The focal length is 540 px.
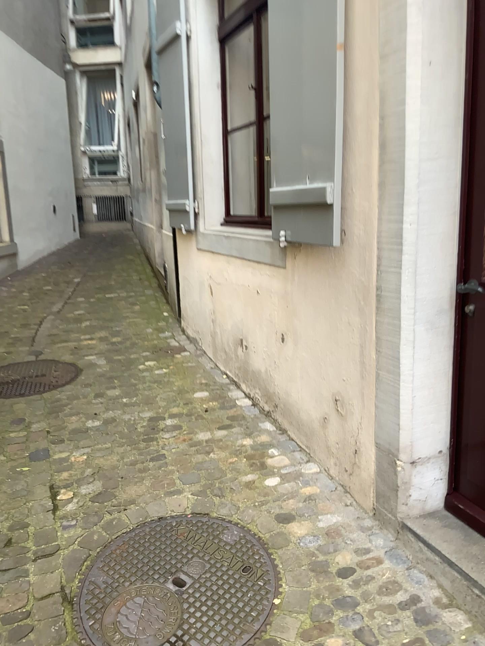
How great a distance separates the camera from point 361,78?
1881 mm

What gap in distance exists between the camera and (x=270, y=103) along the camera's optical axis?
237cm

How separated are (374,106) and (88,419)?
87.1 inches

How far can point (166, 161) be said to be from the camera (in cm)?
405

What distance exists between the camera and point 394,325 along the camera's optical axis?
189 centimetres

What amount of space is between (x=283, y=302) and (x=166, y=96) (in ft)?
6.81

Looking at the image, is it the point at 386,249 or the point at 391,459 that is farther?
the point at 391,459

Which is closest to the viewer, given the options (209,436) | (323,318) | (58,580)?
(58,580)

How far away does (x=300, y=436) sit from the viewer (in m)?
2.73

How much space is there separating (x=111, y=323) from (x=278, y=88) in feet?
9.83

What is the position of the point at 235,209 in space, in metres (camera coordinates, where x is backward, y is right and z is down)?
(-4.12, -0.05, -0.82)

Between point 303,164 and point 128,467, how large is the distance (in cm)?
161

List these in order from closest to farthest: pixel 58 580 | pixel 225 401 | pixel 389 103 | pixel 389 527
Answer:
pixel 389 103, pixel 58 580, pixel 389 527, pixel 225 401

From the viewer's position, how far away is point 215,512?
225 cm

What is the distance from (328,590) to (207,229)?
8.04 feet

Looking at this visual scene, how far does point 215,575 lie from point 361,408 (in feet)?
2.74

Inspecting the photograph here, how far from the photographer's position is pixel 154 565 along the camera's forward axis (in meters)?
1.98

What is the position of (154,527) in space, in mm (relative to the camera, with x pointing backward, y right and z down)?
(-2170, -352, 854)

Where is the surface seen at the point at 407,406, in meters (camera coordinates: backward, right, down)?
(-1.94, 0.60, 0.33)

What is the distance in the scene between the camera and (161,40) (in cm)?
384

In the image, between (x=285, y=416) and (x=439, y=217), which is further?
(x=285, y=416)

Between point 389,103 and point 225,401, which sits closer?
point 389,103

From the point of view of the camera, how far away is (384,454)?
81.7 inches
